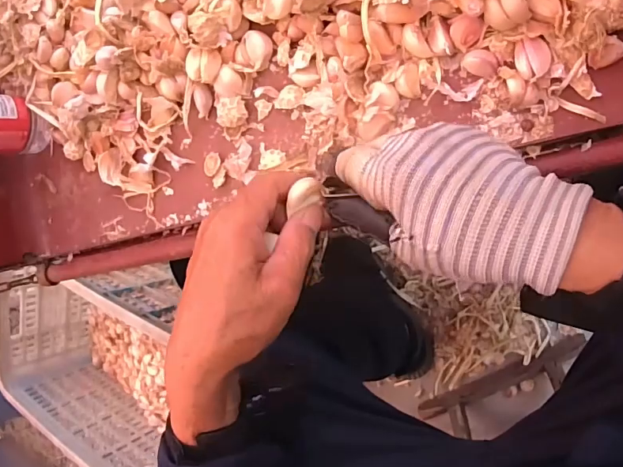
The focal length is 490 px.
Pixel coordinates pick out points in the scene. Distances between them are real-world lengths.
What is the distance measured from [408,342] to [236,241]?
1.638ft

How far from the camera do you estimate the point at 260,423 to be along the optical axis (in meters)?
0.28

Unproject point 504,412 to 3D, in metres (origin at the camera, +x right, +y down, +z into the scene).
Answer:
(0.306, 0.296, 0.710)

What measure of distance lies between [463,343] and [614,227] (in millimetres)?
560

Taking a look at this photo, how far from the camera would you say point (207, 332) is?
0.796ft

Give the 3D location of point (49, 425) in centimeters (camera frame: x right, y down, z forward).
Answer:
(-51.8, 38.8, 80.9)

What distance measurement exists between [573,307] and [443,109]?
15.6 cm

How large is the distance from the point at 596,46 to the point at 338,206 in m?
0.19

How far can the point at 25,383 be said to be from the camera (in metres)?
0.88

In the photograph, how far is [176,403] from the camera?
25.3 cm

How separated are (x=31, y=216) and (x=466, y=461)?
1.702 feet

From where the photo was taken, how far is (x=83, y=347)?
1.06 m

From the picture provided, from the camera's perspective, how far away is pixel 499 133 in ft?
0.98

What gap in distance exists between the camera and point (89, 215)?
0.46 m

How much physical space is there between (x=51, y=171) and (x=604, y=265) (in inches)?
20.43

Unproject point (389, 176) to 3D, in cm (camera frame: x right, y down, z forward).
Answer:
(3.7, -2.7, 22.8)

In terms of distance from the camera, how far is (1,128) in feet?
1.34

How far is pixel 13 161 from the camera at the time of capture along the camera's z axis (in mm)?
486
